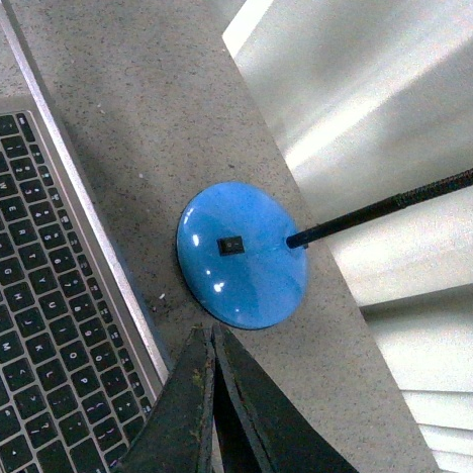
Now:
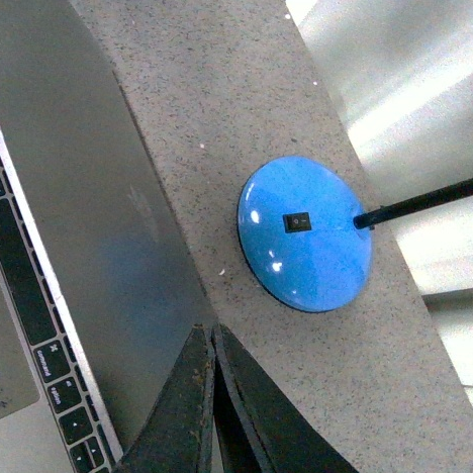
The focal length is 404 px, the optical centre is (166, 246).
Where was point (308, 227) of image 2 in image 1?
[241, 250]
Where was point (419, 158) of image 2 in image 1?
[347, 179]
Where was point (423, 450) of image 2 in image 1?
[363, 454]
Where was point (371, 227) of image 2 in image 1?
[305, 246]
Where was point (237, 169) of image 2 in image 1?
[175, 196]
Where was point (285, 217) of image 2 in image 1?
[219, 241]
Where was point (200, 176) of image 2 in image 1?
[139, 204]
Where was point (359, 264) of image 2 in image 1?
[294, 281]
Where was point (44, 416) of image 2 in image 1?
out of view
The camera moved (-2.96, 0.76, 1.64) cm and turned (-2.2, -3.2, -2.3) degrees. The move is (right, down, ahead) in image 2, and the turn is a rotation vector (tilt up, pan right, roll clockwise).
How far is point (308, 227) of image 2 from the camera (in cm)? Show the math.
In image 1: (241, 250)
Lens distortion: small
Without the rotation = (241, 250) rotated by (2.2, 3.2, 2.3) degrees = (265, 238)
Shift in x = 265 - 308 = -43 px
Pixels from centre = 265 - 166 = 99 px
Depth = (focal length · move right - pixels from centre · move ahead) / shift = (404 · (-2.96) - 99 · 1.64) / (-43) = (-1195.84 - 162.36) / (-43) = -1358.2 / (-43) = 31.6 cm
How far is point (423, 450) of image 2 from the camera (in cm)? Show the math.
In image 1: (363, 454)
Lens distortion: small
Without the rotation = (363, 454) rotated by (2.2, 3.2, 2.3) degrees = (379, 449)
Shift in x = 379 - 423 = -44 px
Pixels from centre = 379 - 166 = 213 px
Depth = (focal length · move right - pixels from centre · move ahead) / shift = (404 · (-2.96) - 213 · 1.64) / (-44) = (-1195.84 - 349.32) / (-44) = -1545.16 / (-44) = 35.1 cm
